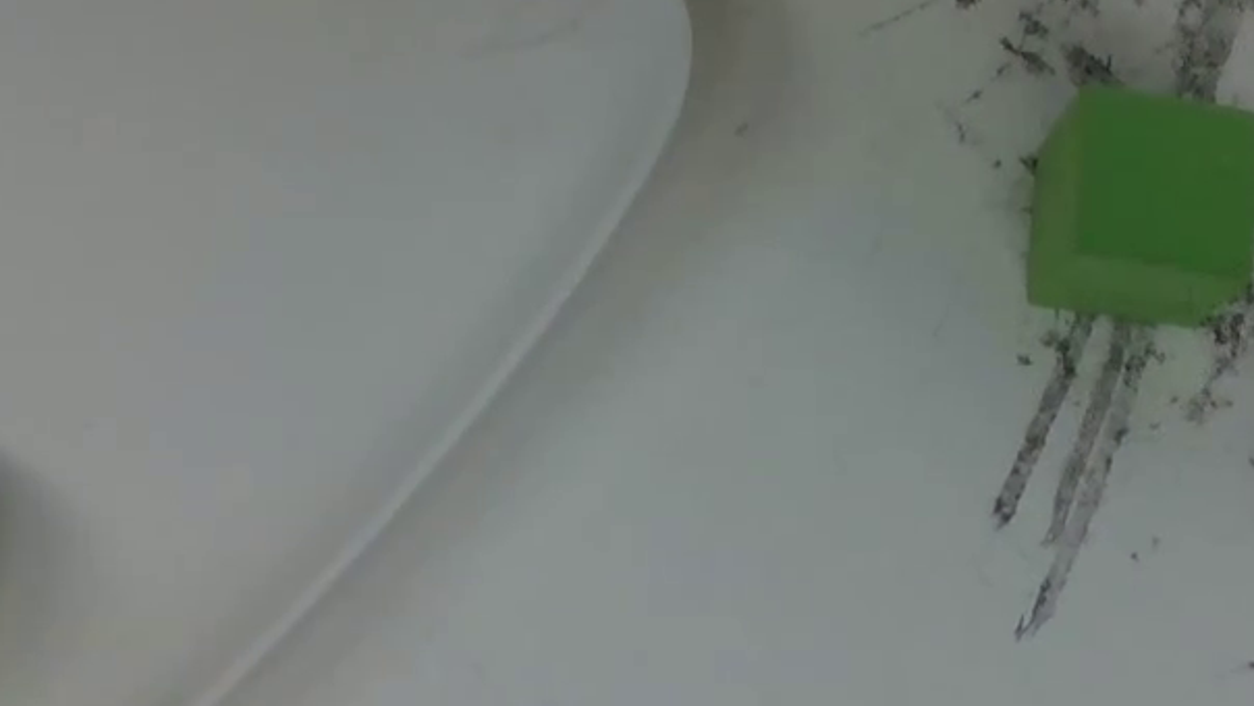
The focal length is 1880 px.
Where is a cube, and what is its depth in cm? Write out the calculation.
Location: (1151, 160)
Edges: (1136, 321), (1156, 96)
Apparent size = sqrt((1156 - 1136)^2 + (321 - 96)^2) = 226 px
True size ≈ 4.5 cm
Distance = focal length * true size / apparent size = 1880 * 4.5 / 226 = 37.4 cm
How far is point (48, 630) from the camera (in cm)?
32.7
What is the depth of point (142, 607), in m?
0.330
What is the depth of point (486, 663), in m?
0.341
